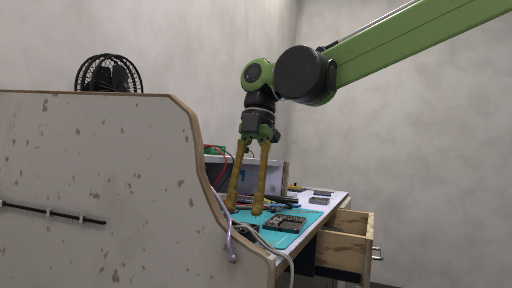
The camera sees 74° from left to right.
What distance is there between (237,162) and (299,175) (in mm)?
1989

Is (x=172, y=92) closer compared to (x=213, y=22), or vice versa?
(x=172, y=92)

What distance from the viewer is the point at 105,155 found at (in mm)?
515

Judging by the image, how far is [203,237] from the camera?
0.452m

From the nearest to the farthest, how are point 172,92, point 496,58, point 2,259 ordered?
point 2,259 → point 172,92 → point 496,58

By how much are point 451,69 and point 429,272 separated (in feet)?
4.529

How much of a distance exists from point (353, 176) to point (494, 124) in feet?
3.129

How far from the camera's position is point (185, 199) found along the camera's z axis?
46.5cm

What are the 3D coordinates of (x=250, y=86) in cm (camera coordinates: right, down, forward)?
(-1.1, -11.3, 66.2)

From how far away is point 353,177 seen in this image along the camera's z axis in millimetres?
2470

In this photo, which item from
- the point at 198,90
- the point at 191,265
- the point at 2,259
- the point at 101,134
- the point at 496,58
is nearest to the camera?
the point at 191,265

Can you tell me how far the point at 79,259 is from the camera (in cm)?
52.0

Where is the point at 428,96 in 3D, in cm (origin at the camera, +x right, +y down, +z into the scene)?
(119.3, -32.8, 233.7)

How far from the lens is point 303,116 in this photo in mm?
2620

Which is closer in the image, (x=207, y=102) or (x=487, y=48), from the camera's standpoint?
(x=207, y=102)

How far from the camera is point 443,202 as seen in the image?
2268 mm

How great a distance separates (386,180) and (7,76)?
89.56 inches

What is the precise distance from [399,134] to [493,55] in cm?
77.0

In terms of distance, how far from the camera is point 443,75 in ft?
7.590

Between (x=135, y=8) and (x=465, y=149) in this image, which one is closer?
(x=135, y=8)

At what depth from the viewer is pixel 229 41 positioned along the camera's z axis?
5.050ft

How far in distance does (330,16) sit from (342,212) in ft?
6.228

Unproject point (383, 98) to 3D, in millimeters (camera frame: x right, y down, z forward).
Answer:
(918, -328, 2433)
